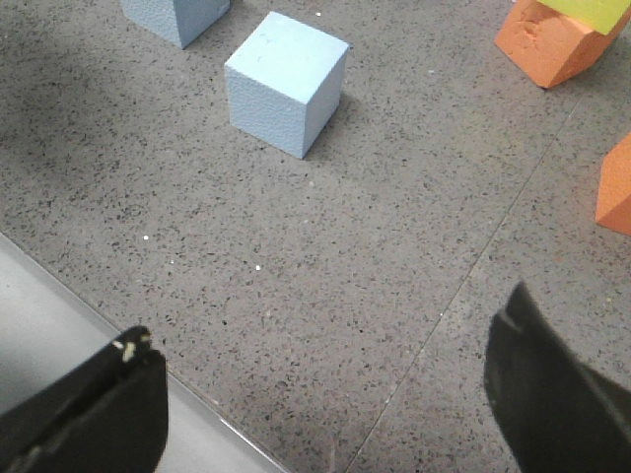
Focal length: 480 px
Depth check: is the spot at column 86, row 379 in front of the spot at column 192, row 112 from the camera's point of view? Yep
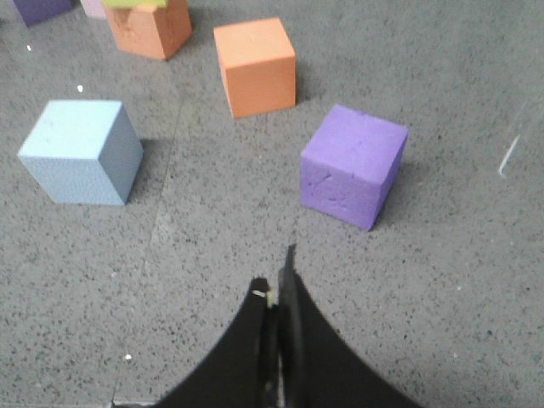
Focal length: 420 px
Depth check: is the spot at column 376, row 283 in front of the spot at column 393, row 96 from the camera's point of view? Yep
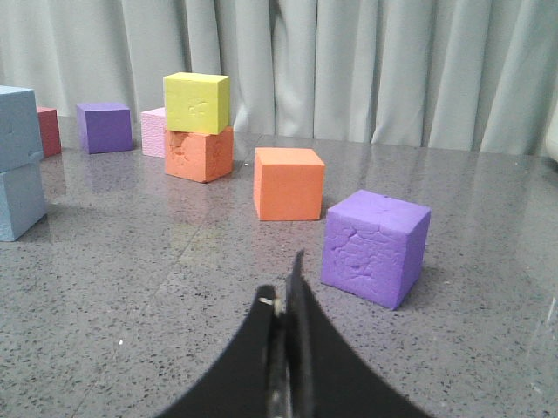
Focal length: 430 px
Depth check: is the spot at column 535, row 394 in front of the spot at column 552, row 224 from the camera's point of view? Yep
